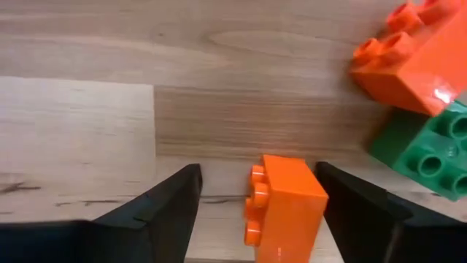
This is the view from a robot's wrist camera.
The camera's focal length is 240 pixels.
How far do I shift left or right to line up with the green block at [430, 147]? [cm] right by 6.0 cm
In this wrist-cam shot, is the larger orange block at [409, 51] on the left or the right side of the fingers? right
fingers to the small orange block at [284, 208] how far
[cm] 3.4 cm
